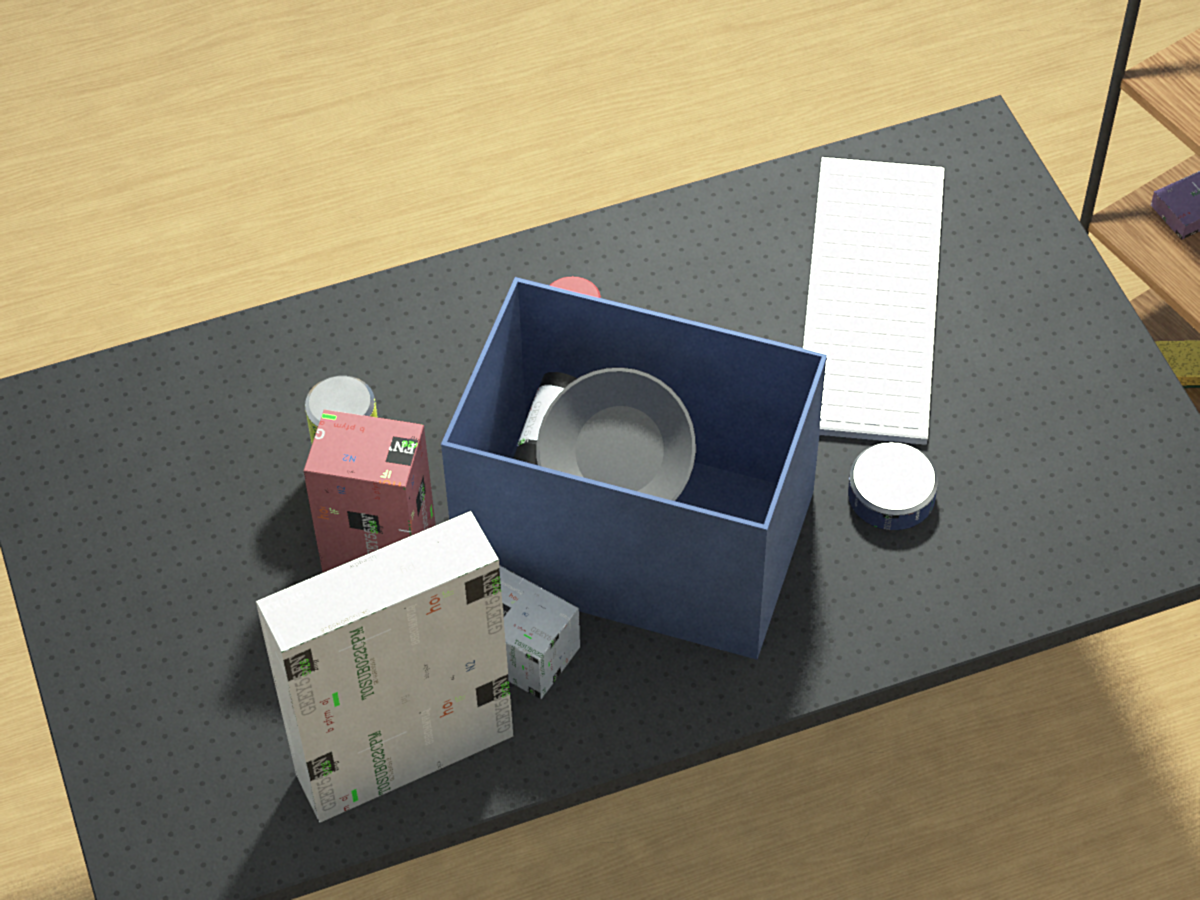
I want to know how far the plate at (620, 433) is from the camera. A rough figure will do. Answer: Around 2.3 m
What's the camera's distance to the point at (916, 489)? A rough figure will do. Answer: Around 2.4 m
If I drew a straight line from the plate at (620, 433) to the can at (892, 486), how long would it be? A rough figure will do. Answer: Around 0.3 m
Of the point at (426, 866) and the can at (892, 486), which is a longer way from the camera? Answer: The point at (426, 866)
